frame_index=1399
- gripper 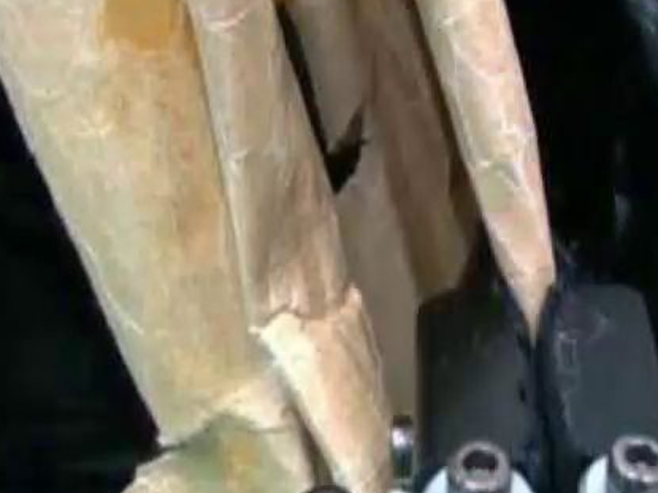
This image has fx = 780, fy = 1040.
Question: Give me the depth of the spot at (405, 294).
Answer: ~142 mm

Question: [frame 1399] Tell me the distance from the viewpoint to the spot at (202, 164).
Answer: ~126 mm

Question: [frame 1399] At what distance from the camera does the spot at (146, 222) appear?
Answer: ~126 mm

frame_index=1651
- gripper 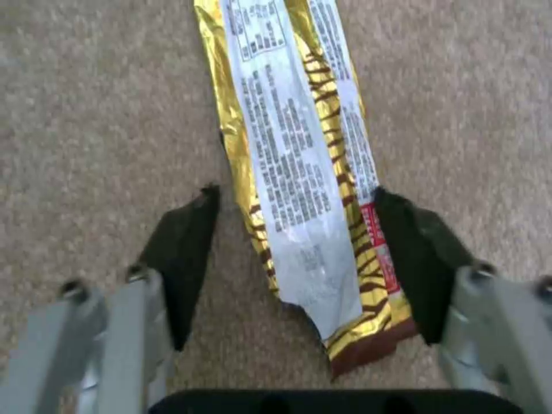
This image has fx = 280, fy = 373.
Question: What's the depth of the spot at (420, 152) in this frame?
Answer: ~150 mm

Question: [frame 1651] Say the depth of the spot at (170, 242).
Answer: ~88 mm

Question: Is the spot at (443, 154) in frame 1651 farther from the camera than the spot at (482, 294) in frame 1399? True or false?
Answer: True

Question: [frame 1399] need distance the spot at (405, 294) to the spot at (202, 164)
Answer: ~41 mm

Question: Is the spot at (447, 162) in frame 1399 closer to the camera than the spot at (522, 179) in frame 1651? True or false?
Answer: True

